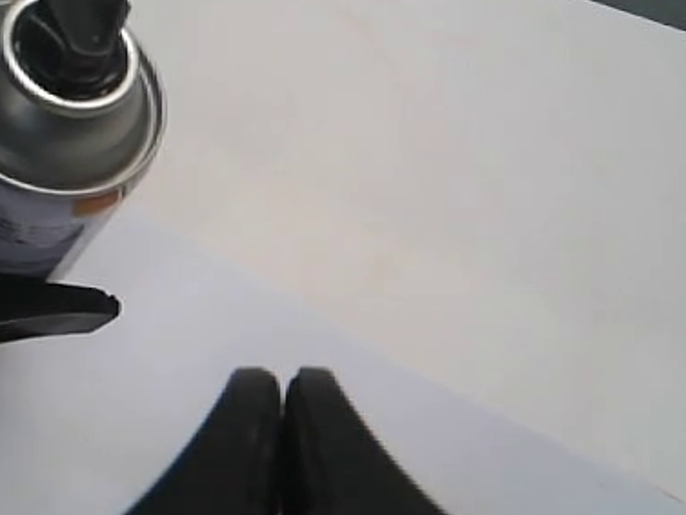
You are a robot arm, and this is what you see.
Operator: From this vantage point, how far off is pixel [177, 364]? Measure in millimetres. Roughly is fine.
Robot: 374 mm.
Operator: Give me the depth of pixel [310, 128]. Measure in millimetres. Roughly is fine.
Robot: 476 mm.
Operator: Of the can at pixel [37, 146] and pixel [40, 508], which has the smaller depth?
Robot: The can at pixel [37, 146].
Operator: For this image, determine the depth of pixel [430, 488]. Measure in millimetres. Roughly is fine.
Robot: 347 mm.
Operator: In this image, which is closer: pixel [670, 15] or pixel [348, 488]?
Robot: Pixel [348, 488].
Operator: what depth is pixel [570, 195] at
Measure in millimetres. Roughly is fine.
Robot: 452 mm.
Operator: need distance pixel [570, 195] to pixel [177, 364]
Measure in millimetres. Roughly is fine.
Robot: 211 mm.
